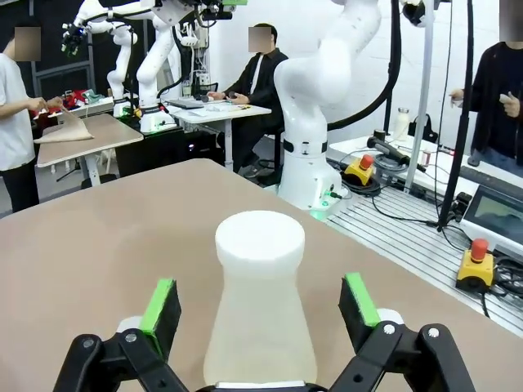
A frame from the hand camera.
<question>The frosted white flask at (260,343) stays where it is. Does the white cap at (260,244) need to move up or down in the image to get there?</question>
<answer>down</answer>
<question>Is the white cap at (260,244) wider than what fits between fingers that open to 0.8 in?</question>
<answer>yes</answer>
